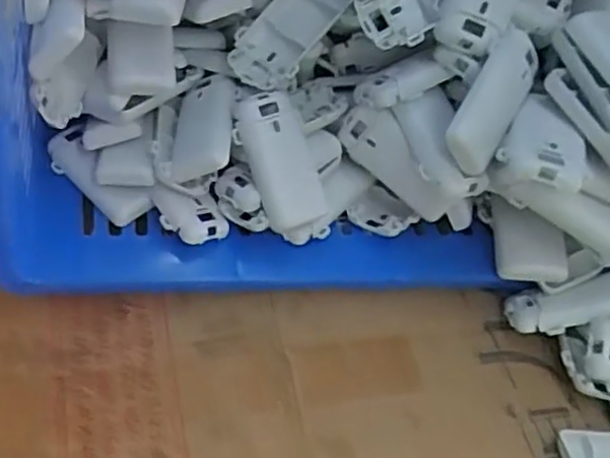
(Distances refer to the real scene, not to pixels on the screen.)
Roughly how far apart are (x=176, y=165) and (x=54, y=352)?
154 millimetres

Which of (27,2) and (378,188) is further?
(378,188)

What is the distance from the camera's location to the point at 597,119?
1.489ft

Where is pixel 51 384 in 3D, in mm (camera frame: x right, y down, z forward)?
(-171, 104, 425)

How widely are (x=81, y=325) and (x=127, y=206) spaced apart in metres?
0.090

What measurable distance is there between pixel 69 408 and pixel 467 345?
28.5 centimetres

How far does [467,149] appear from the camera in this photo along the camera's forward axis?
0.453m

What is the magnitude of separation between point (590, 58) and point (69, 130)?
13.93 inches

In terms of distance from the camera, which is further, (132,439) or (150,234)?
(150,234)

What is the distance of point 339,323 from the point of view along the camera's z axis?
495mm

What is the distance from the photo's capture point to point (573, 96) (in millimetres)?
464

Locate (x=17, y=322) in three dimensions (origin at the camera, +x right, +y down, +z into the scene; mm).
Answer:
(-203, 66, 443)

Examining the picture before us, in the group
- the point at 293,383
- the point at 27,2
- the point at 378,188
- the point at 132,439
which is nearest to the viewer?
the point at 27,2

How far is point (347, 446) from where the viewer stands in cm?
44.7

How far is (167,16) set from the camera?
1.306 feet

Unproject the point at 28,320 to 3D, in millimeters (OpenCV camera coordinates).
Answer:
(-196, 65, 446)

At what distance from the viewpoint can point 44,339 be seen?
1.442 ft

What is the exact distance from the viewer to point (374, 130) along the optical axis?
19.06 inches

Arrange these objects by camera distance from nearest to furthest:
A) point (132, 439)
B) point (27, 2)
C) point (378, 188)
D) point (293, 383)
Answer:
1. point (27, 2)
2. point (132, 439)
3. point (293, 383)
4. point (378, 188)

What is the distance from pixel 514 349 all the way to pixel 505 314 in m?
0.026

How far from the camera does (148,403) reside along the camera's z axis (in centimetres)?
43.5

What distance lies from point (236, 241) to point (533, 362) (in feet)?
0.748
